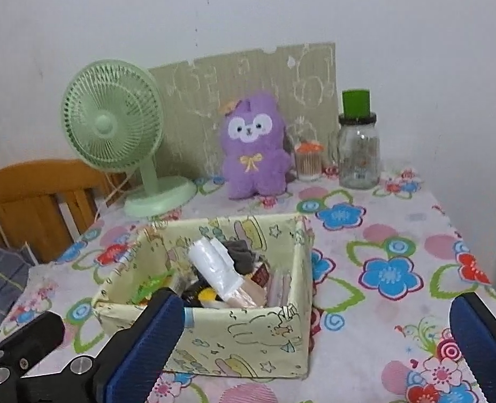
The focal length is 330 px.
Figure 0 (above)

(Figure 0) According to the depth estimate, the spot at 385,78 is 63.9 centimetres from the camera.
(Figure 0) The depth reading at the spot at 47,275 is 53.0 centimetres.
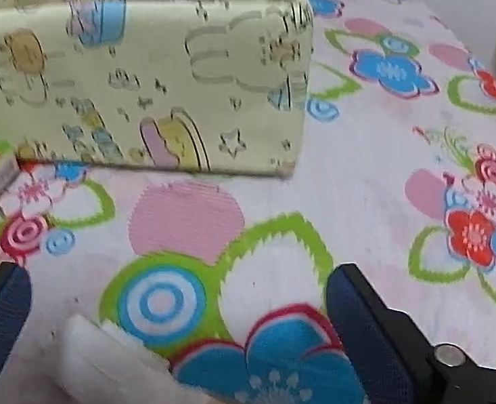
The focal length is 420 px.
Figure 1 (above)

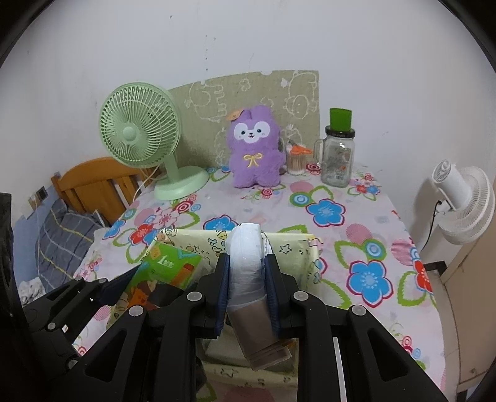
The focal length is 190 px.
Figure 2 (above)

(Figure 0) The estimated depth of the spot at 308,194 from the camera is 62.4 centimetres.
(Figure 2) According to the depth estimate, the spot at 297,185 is 45.8 centimetres from the camera.
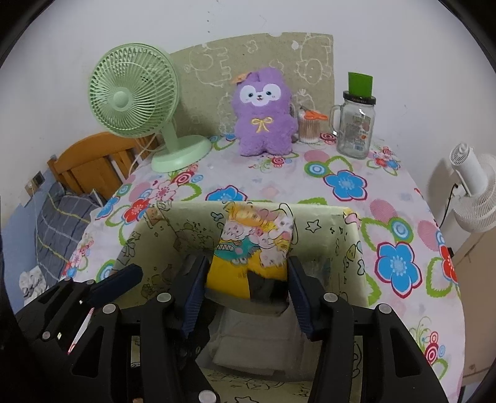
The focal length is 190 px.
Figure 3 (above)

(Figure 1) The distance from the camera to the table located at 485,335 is 16.8 centimetres.
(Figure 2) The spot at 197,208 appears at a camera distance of 44.3 centimetres.
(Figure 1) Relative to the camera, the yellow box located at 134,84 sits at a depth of 18.7 centimetres.
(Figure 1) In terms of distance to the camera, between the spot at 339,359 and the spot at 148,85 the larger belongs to the spot at 148,85.
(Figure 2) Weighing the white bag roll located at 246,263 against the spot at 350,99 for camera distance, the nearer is the white bag roll located at 246,263.
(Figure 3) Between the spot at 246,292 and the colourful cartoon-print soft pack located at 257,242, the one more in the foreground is the spot at 246,292.
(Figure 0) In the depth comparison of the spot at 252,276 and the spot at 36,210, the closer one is the spot at 252,276.
